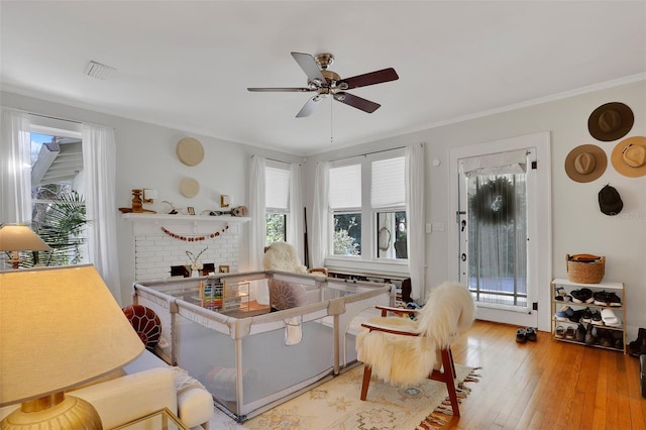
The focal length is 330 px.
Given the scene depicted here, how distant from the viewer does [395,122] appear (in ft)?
15.6

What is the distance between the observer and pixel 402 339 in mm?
2262

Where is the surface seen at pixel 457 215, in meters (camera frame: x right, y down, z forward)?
(1.85, 0.01, 4.55)

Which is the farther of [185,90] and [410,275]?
[410,275]

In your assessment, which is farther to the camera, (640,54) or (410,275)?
(410,275)

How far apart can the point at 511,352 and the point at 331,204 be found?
3722 mm

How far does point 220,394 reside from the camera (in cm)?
235

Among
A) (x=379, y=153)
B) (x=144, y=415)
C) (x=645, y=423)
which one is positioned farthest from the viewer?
(x=379, y=153)

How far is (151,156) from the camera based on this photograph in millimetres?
4508

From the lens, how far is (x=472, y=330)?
3.95m

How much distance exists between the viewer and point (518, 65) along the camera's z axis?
3.05 meters

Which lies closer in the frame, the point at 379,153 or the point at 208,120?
the point at 208,120

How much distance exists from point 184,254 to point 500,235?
169 inches

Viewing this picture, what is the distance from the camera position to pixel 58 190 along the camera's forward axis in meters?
3.90

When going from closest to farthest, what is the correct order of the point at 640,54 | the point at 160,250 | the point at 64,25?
1. the point at 64,25
2. the point at 640,54
3. the point at 160,250

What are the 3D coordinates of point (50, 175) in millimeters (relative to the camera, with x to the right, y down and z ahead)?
(-3166, -464, 3861)

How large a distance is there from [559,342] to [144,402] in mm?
3892

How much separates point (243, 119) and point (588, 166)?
4.12m

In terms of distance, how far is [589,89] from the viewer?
3.55 m

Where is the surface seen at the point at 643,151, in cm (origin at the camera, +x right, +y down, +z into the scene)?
(312, -61, 323)

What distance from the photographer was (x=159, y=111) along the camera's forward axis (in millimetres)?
4207

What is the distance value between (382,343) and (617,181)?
3150 millimetres

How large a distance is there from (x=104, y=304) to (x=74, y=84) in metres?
3.55
